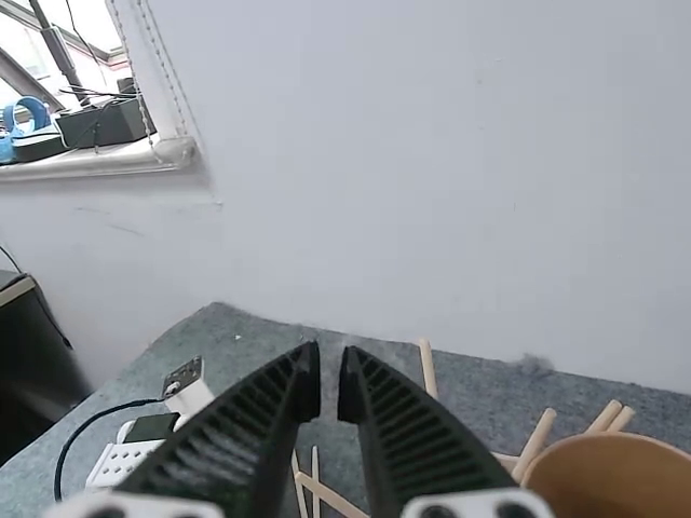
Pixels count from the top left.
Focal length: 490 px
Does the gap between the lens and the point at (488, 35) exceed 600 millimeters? Nope.
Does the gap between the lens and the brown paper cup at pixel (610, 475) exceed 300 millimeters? Nope.
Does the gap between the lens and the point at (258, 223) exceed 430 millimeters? Yep.
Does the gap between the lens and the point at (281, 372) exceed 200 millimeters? Nope.
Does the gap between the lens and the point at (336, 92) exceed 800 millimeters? Nope.
